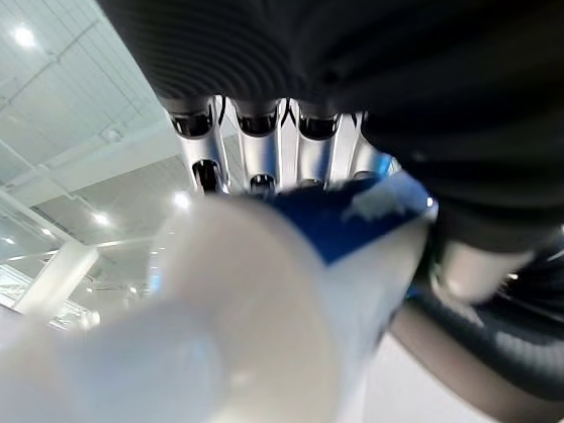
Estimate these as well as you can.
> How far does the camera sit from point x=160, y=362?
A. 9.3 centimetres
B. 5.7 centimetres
B. 5.7 centimetres
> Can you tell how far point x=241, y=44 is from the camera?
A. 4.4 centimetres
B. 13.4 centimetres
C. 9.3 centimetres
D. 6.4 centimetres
D. 6.4 centimetres
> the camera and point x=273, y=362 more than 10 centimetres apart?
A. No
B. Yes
A. No
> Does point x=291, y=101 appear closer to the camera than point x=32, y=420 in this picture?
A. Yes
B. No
B. No
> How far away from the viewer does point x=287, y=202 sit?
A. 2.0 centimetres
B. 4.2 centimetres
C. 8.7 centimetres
C. 8.7 centimetres
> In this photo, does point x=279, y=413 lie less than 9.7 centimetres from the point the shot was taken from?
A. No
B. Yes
B. Yes
